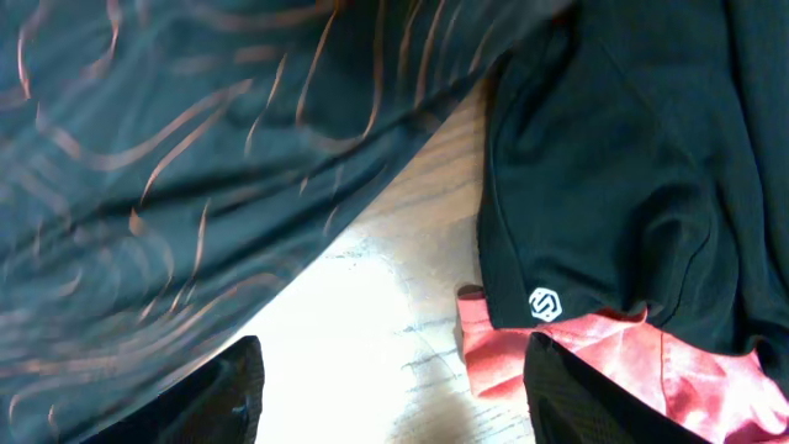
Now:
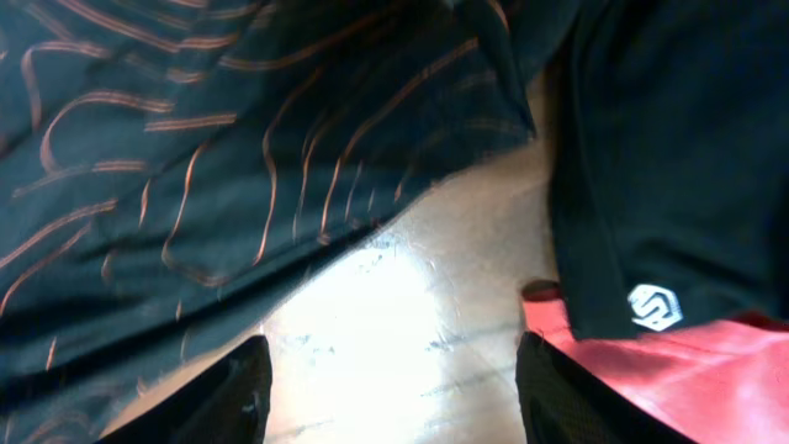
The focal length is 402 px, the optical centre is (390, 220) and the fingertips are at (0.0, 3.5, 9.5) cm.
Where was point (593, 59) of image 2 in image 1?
[504, 134]
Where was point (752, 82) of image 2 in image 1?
[601, 155]
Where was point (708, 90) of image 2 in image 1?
[575, 159]
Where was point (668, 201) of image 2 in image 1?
[552, 231]
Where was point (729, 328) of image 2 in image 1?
[594, 319]
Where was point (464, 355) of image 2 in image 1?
[414, 341]
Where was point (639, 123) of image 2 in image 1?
[532, 179]
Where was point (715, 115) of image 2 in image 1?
[580, 175]
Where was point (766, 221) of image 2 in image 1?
[613, 246]
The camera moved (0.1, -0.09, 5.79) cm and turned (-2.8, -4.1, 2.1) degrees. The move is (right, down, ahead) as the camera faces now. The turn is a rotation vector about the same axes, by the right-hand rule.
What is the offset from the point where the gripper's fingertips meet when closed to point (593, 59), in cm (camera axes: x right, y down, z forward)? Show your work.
In image 1: (504, 134)
Lens distortion: small
With the camera's turn undone = (504, 134) rotated by (2.8, 4.1, -2.1) degrees = (534, 106)
Parallax in x = 534 - 593 = -59 px
Pixels from centre = 534 - 390 = 144 px
Depth = (focal length * move right - pixels from centre * move ahead) / parallax = (402 * 0.1 - 144 * 5.79) / (-59) = (40.2 - 833.76) / (-59) = -793.56 / (-59) = 13.5 cm
Right of the camera = (x - centre x) * depth / focal length = (593 - 390) * 13.5 / 402 = 6.8 cm
Down from the camera = (y - centre y) * depth / focal length = (59 - 220) * 13.5 / 402 = -5.4 cm
Offset = (right, down, depth) - fingertips = (6.8, -5.4, 13.5) - (0.0, 3.5, 9.5) = (6.8, -8.9, 4.0) cm
Between the fingers? no
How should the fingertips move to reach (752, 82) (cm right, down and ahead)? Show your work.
In image 1: (601, 155)
Lens distortion: small
With the camera's turn undone = (601, 155) rotated by (2.8, 4.1, -2.1) degrees = (638, 123)
Parallax in x = 638 - 752 = -114 px
Pixels from centre = 638 - 390 = 248 px
Depth = (focal length * move right - pixels from centre * move ahead) / parallax = (402 * 0.1 - 248 * 5.79) / (-114) = (40.2 - 1435.92) / (-114) = -1395.72 / (-114) = 12.2 cm
Right of the camera = (x - centre x) * depth / focal length = (752 - 390) * 12.2 / 402 = 11.0 cm
Down from the camera = (y - centre y) * depth / focal length = (82 - 220) * 12.2 / 402 = -4.2 cm
Offset = (right, down, depth) - fingertips = (11.0, -4.2, 12.2) - (0.0, 3.5, 9.5) = (11.0, -7.7, 2.7) cm
Between the fingers? no
